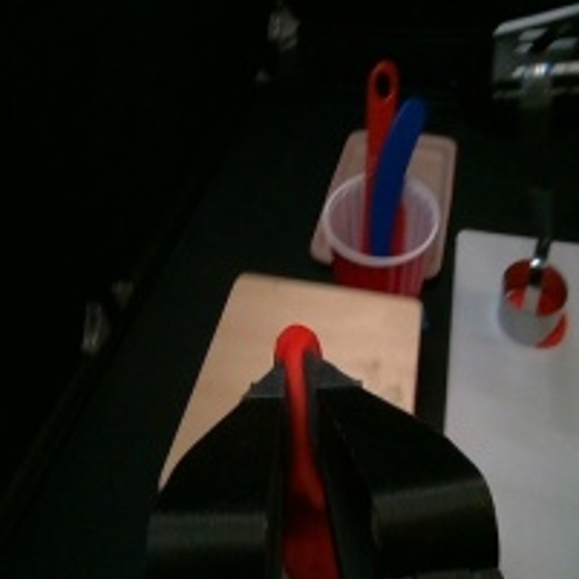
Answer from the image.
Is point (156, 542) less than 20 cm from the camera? Yep.
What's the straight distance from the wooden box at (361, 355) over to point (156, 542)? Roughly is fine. Roughly 26 cm.
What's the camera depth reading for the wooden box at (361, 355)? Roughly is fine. Roughly 32 cm.
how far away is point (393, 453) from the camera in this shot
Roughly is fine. Roughly 8 cm.
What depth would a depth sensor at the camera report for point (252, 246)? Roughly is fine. Roughly 57 cm.
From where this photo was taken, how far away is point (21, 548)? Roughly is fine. Roughly 40 cm.
